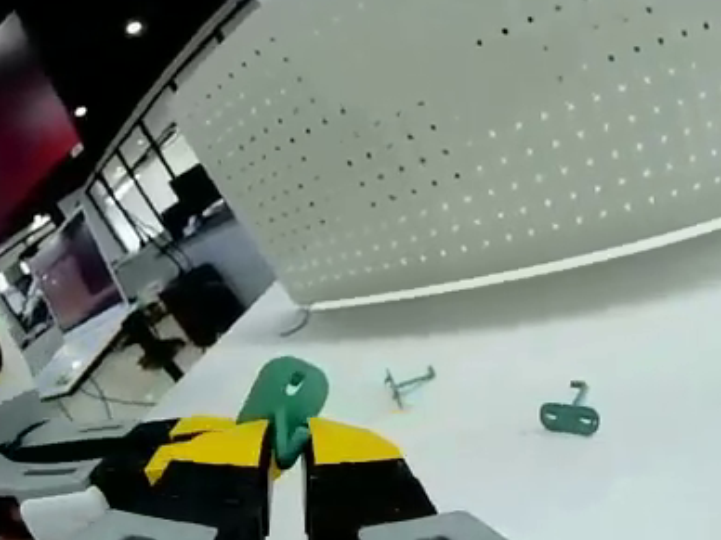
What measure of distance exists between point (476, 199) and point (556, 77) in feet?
0.466

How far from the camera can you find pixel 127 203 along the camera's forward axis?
16.990ft

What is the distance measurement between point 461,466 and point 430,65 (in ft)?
1.037

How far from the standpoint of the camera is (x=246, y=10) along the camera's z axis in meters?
3.022

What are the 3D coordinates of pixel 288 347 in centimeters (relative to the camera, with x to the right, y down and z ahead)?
(-9.4, 10.7, 52.0)

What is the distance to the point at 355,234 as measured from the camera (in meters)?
0.460

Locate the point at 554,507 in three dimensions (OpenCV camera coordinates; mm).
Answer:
(121, 140, 181)

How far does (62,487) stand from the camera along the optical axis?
8.3cm

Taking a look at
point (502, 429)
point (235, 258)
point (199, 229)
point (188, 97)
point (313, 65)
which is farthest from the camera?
point (199, 229)

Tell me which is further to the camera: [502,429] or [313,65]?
[313,65]

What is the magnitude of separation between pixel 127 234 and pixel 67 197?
4.919ft

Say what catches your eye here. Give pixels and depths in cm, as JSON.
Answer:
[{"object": "hook assembly", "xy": [287, 396], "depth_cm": 12.0}]

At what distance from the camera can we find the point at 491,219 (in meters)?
0.372

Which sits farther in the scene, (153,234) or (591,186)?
(153,234)

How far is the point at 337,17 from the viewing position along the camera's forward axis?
305 millimetres

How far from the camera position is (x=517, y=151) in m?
0.318

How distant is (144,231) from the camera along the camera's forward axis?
5.232m

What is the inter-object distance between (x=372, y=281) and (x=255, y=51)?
305 mm
